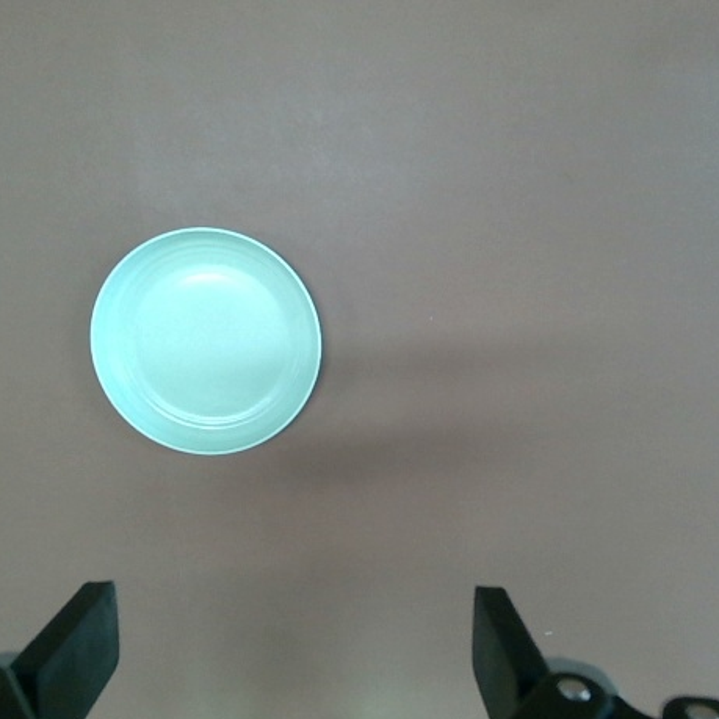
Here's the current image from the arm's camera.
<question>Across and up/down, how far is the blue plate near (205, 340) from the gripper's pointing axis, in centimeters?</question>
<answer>Left by 10.6 cm and up by 4.9 cm.</answer>
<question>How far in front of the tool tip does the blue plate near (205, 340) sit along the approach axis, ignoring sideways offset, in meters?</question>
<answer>0.390 m.</answer>
